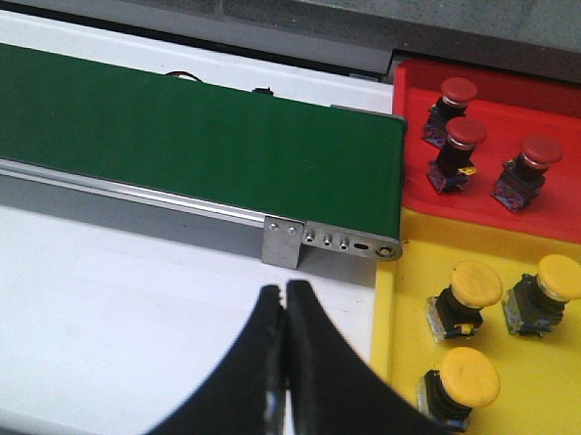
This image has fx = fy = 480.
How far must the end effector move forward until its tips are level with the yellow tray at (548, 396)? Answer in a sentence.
Ignoring sideways offset, the yellow tray at (548, 396) is ahead of the fingertips along the approach axis by 0.203 m.
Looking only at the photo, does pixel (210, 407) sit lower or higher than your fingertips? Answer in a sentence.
Pixel (210, 407) is lower in the photo.
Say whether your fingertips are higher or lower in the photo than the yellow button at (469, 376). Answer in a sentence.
In the photo, the fingertips appear higher than the yellow button at (469, 376).
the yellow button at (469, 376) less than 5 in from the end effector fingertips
No
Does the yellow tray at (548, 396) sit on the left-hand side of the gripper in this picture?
No
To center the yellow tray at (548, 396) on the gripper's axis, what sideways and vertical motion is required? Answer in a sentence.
Aligning the claw with the yellow tray at (548, 396) in the tool frame takes 0.205 m to the right and 0.215 m down.
